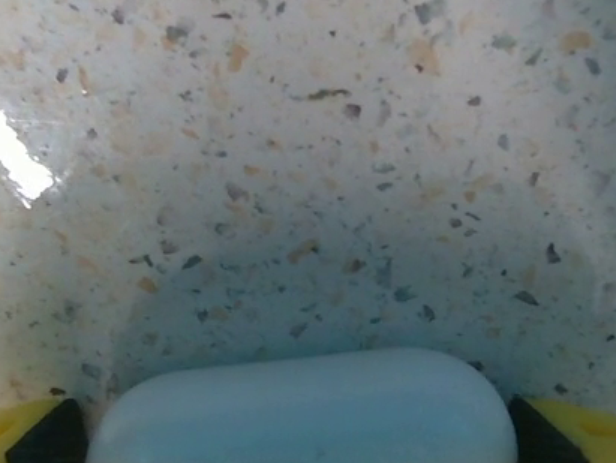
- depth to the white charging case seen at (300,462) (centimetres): 7.5
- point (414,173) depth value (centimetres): 8.2
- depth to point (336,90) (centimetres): 7.8
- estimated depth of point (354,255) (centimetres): 8.6
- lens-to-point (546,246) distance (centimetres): 8.6
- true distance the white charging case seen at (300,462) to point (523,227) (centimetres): 4.5
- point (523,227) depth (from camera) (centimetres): 8.5
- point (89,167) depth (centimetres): 8.0
